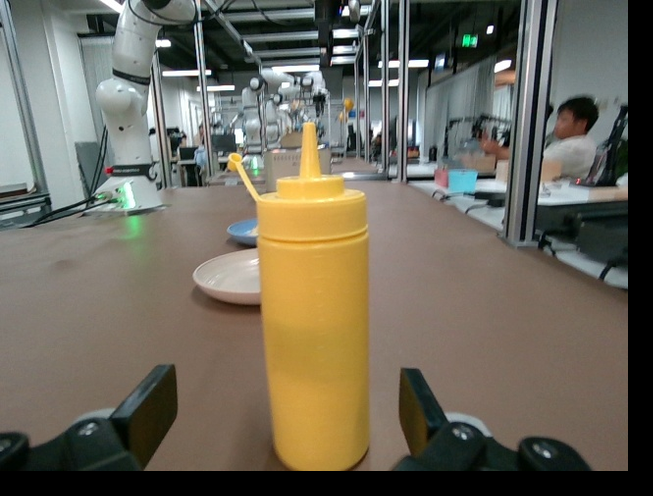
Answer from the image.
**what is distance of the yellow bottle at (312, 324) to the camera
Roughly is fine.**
0.20 meters

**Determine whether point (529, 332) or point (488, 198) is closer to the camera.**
Point (529, 332)

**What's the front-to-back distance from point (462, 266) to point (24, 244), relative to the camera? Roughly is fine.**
0.24 meters

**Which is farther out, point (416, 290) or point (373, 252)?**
Point (373, 252)

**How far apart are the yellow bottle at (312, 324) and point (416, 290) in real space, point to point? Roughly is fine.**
0.33 meters

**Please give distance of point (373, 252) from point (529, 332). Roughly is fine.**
0.32 meters

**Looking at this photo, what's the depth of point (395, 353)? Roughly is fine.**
0.35 meters

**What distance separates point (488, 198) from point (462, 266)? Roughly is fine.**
0.73 meters

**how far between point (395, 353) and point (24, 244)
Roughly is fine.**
0.86 meters

